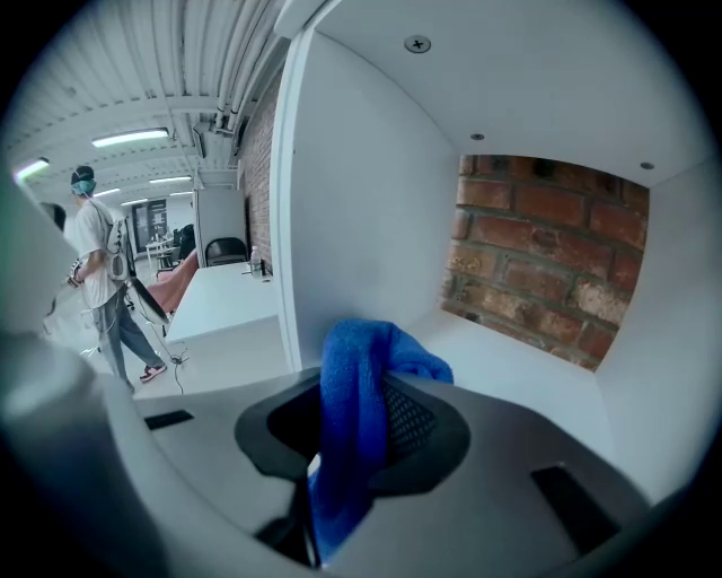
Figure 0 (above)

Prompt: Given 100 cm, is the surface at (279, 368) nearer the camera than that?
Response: yes

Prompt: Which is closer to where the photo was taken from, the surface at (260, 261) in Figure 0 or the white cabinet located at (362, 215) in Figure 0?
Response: That's the white cabinet located at (362, 215) in Figure 0.

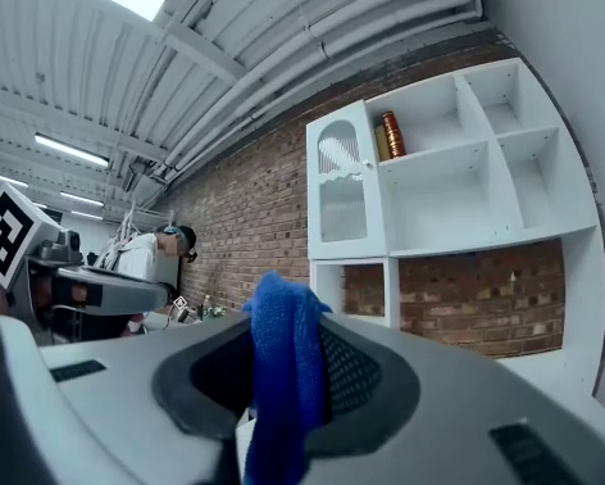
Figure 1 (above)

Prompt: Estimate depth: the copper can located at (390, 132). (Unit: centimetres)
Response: Maybe 69.1 cm.

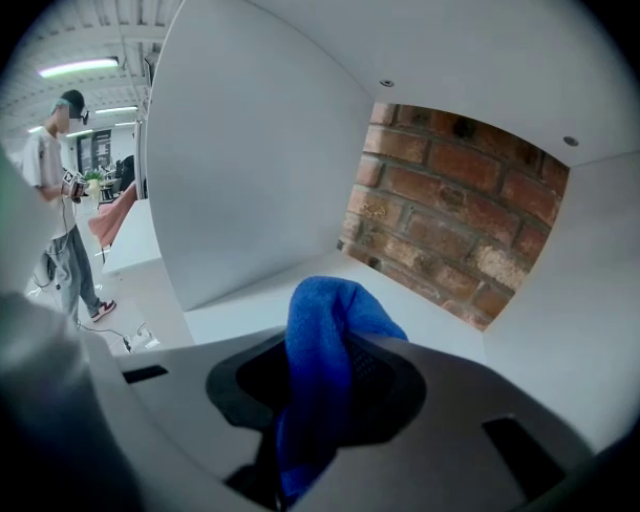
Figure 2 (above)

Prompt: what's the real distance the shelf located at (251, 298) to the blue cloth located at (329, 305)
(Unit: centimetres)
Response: Estimated: 8.7 cm.

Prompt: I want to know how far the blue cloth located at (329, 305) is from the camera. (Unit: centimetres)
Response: The depth is 9.5 cm.

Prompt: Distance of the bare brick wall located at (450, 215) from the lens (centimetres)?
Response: The camera is 20.5 cm from the bare brick wall located at (450, 215).

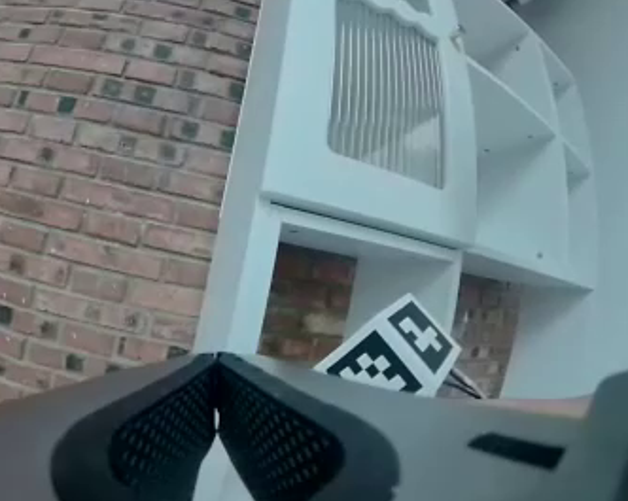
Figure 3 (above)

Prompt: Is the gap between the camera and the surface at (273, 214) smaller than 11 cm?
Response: no

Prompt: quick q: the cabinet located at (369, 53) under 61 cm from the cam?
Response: yes

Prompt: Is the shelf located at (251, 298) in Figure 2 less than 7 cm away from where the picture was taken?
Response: no

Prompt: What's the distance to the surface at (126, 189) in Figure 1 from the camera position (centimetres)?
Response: Roughly 296.6 cm from the viewpoint.

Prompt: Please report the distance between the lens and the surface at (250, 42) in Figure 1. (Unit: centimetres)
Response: 105.2 cm.

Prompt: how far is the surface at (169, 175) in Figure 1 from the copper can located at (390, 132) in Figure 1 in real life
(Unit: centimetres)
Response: Estimated: 300.4 cm.

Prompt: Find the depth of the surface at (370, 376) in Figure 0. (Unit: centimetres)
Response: Depth: 9.5 cm.

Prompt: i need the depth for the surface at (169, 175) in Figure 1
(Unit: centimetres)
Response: Maybe 244.5 cm.

